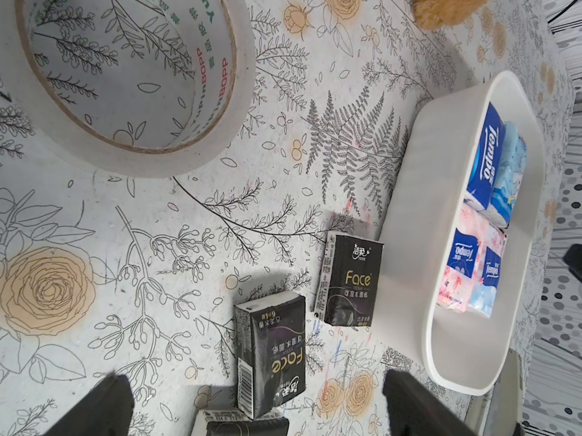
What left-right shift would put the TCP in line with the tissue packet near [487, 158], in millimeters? 189mm to the right.
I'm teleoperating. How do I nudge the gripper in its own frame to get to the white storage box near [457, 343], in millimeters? 208mm to the right, 164mm down and 159mm forward.
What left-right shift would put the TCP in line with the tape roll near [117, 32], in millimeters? 65mm to the left.
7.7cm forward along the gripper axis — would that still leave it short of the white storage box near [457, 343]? Yes.
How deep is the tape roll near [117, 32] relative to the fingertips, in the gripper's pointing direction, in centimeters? ~10.8cm.
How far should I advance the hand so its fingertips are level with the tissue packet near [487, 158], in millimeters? ~175mm.
